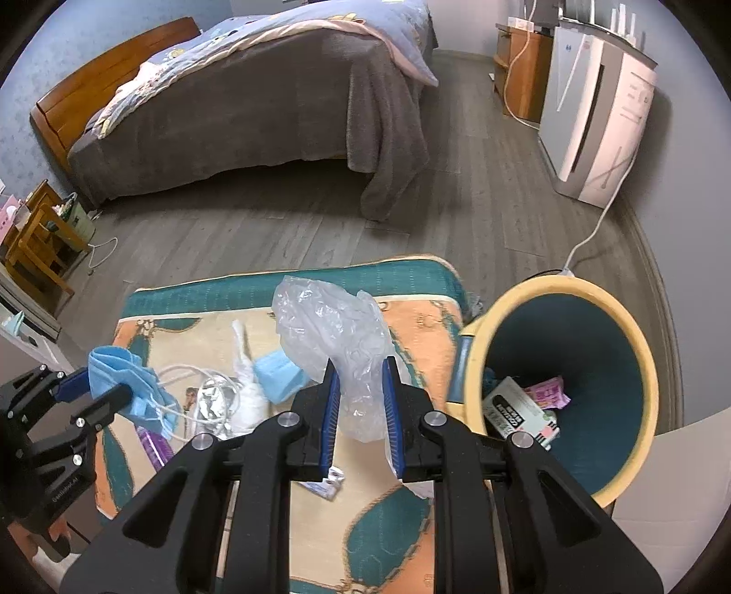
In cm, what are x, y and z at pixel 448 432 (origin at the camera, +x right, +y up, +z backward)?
(2.4, -3.7, -6.9)

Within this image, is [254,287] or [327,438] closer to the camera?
[327,438]

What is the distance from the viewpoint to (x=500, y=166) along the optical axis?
0.806 metres

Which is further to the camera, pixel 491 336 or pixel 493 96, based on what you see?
pixel 493 96

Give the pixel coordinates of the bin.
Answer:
(635, 347)

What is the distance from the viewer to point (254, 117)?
57.6 cm

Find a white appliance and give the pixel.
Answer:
(594, 105)

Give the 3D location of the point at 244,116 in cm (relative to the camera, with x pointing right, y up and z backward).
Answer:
(-30.8, 48.0, -57.9)

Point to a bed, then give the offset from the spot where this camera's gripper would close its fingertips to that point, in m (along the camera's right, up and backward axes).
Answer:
(256, 100), offset (-0.263, 0.530, -0.407)

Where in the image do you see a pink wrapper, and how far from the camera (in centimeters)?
[543,392], 36.0 centimeters

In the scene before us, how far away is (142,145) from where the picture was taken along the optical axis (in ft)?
2.316

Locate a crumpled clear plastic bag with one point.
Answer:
[329, 320]

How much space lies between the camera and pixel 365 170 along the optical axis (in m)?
0.587

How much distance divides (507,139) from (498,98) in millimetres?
614

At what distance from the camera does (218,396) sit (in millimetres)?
271

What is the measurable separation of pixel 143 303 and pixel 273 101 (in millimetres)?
534

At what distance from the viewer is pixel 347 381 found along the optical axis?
121 millimetres

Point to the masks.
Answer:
[123, 379]

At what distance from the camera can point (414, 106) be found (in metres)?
0.579

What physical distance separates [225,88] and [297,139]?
0.265 meters

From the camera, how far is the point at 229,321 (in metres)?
0.323

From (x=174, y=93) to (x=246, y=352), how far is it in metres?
0.848

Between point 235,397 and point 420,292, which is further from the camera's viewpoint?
point 420,292
